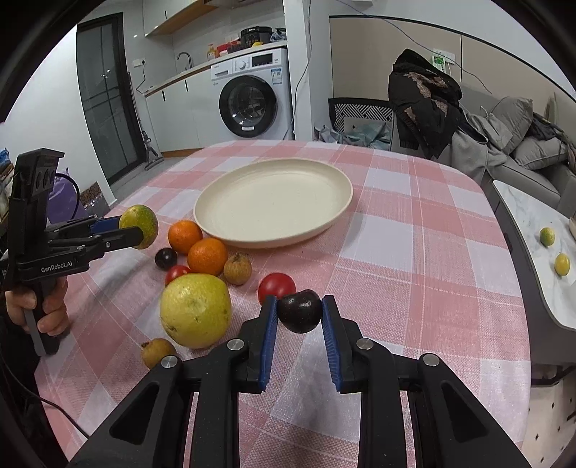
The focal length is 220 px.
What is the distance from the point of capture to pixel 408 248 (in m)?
0.201

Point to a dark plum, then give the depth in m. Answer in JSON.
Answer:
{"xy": [300, 310], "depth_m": 0.107}

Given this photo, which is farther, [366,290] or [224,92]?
[224,92]

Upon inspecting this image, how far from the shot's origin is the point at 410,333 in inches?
5.46

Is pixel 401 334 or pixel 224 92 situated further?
pixel 224 92

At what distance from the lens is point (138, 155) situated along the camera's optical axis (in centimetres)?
179.9

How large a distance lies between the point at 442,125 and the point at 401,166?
64.2 centimetres

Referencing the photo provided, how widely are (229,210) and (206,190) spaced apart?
0.045m

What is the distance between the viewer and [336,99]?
1.431m

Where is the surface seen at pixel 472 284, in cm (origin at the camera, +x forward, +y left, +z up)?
(15.7, -16.3, -3.4)

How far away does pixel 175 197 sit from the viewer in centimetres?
34.1

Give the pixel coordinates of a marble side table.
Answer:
[533,230]

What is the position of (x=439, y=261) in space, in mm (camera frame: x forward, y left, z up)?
(183, -138, -13)

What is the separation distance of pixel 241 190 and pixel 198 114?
1.760 meters

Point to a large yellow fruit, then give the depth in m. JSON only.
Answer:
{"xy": [195, 315], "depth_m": 0.114}

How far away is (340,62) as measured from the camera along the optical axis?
1244mm

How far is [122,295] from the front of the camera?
7.56 inches

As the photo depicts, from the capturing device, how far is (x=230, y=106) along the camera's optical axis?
4.100 ft

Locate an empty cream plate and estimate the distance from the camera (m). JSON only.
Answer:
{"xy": [230, 202], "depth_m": 0.294}

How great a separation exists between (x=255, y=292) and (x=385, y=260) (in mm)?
121

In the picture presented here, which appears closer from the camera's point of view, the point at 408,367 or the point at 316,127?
the point at 408,367
